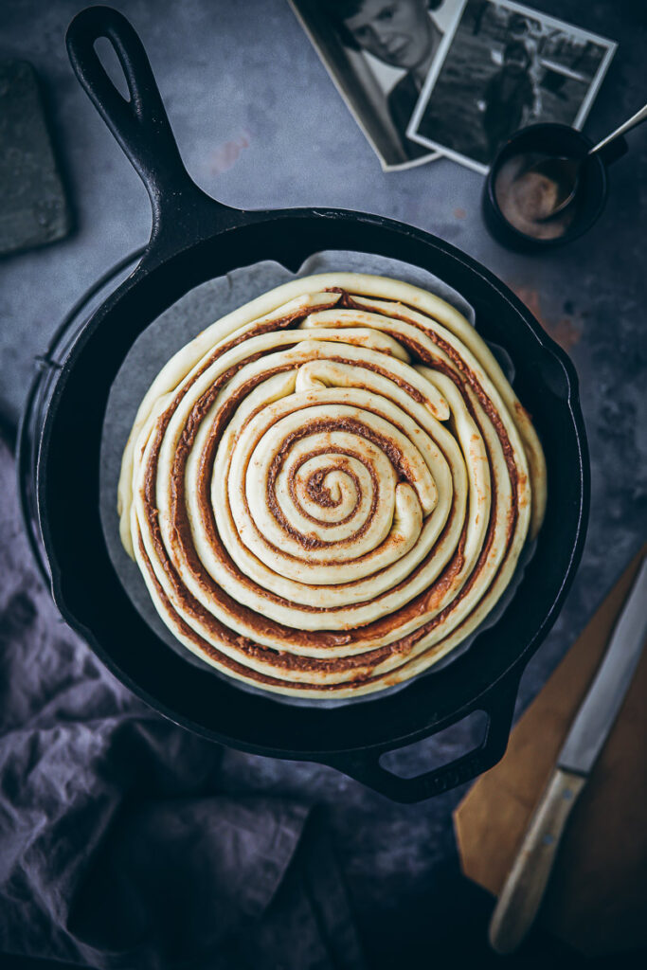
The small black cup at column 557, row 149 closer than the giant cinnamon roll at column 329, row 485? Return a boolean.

false

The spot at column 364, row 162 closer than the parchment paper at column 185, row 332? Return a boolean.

false

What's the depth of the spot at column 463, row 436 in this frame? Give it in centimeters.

38.4 centimeters

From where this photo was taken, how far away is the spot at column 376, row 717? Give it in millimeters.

434 millimeters

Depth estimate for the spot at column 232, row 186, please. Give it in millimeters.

504 millimeters

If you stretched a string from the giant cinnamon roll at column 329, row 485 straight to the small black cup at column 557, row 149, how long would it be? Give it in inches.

9.7 inches

